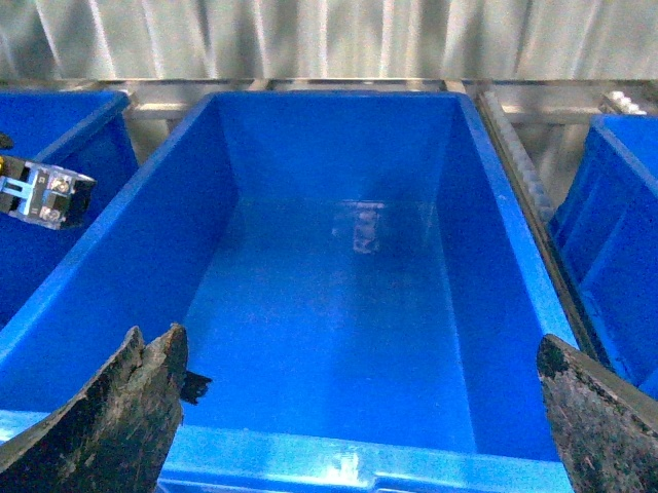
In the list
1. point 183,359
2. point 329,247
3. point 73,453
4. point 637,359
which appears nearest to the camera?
point 73,453

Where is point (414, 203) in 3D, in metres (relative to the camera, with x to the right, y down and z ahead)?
(0.138, -0.077, 0.664)

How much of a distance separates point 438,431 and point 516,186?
35.4cm

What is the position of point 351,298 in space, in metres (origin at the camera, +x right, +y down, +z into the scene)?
(0.027, 0.058, 0.505)

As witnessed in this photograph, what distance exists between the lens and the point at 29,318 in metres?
0.27

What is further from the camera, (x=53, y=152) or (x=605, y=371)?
(x=53, y=152)

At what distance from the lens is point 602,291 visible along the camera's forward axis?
0.42m

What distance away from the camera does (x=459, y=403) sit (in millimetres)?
391

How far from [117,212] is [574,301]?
1.471ft

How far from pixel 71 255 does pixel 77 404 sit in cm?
28.4

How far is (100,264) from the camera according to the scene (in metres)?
0.33

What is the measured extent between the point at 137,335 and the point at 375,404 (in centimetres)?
34.1

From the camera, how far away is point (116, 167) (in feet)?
1.98

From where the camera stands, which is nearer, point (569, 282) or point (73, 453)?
point (73, 453)

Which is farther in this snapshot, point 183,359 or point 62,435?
point 183,359

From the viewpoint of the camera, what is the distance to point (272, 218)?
25.39 inches

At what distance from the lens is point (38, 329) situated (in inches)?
10.52

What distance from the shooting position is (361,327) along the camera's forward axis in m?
0.47

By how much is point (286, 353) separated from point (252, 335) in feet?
0.16

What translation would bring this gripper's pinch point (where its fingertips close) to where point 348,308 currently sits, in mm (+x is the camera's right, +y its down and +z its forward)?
(14, 46, 391)

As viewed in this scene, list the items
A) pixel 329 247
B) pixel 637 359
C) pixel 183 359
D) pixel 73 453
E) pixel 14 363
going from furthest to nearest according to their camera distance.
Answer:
pixel 329 247, pixel 637 359, pixel 14 363, pixel 183 359, pixel 73 453

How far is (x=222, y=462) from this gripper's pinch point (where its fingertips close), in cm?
12.9

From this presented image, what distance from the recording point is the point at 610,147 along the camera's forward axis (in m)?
0.42

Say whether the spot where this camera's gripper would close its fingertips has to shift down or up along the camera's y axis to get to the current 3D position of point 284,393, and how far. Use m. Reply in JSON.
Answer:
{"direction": "down", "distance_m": 0.119}

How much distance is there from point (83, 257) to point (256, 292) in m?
0.23

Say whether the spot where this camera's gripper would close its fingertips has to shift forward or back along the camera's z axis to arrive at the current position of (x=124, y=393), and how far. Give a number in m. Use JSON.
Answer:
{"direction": "back", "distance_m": 0.022}

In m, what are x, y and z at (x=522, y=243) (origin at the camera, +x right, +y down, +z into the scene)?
(0.152, -0.006, 0.320)
